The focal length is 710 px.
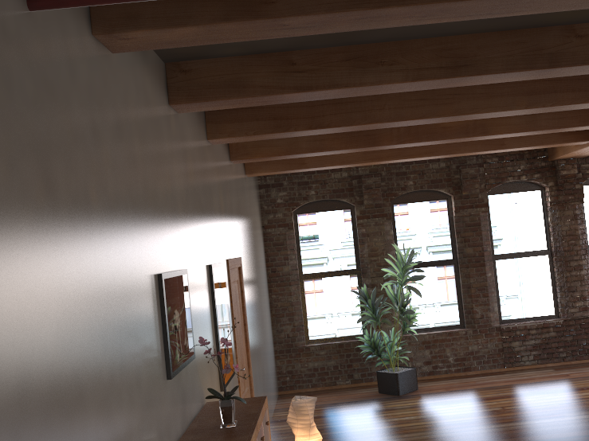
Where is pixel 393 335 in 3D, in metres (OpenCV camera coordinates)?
(1.44, 1.68, 10.23)

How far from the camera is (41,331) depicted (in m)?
2.17

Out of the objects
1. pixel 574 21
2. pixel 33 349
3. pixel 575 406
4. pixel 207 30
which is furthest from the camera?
pixel 575 406

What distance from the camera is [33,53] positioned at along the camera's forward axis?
232 centimetres

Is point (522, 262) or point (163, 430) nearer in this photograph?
point (163, 430)

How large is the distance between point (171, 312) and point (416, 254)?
7.39 meters

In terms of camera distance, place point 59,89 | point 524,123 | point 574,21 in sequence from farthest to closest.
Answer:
point 524,123 > point 574,21 > point 59,89

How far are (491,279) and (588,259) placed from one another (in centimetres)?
156

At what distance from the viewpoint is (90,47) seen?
2.94 metres

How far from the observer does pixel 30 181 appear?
2197 mm

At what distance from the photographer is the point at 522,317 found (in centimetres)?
1066

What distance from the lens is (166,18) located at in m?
2.95

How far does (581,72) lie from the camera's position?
179 inches

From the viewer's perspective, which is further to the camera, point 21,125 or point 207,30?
point 207,30

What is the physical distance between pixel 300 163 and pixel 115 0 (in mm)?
6519

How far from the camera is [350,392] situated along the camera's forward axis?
10.2 metres

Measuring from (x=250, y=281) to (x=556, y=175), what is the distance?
5.22 meters

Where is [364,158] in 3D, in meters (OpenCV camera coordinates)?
(0.88, -0.77, 8.77)

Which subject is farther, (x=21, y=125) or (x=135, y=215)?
(x=135, y=215)

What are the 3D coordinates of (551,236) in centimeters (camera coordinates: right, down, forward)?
(393, 25, 1062)

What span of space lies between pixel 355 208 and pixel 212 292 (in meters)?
5.64

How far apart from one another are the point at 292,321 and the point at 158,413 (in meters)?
7.25

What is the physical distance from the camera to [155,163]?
3923mm
